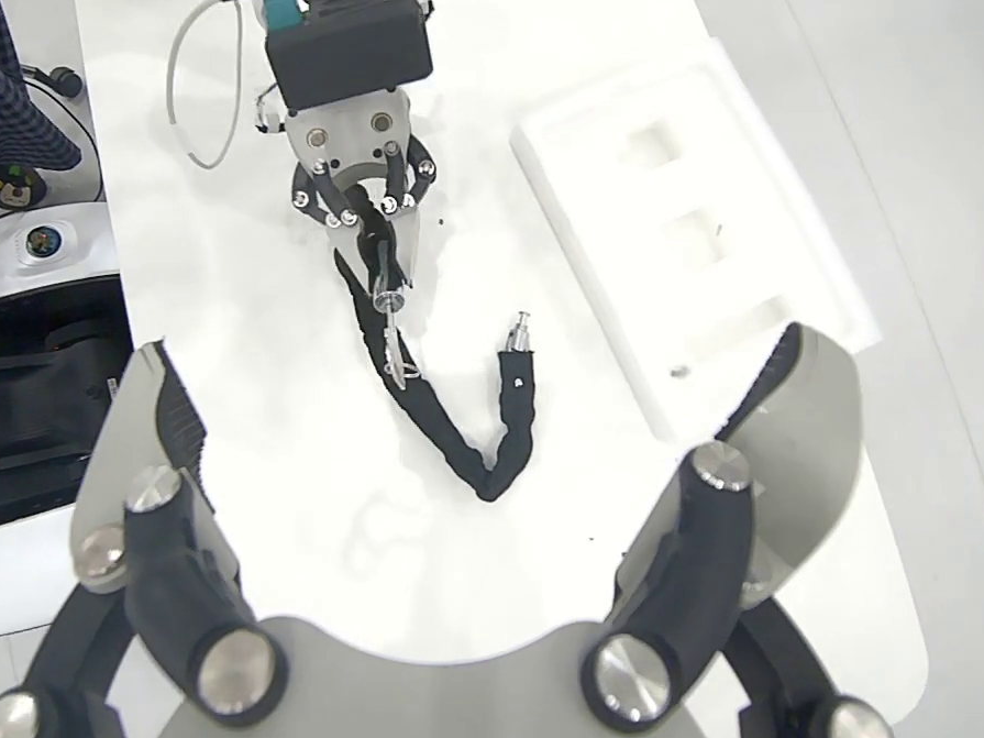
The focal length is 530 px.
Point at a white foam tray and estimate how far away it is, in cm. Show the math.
Position in the image: (694, 239)
Opposite edges: (585, 293), (800, 181)
Apparent span = sqrt((800 - 585)**2 + (293 - 181)**2) = 242 px
Physical span ~ 21.7 cm
Depth = focal length * physical span / apparent span = 530 * 21.7 / 242 = 47.5 cm
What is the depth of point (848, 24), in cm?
115.2
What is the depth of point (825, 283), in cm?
43.7
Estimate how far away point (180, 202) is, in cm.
48.0
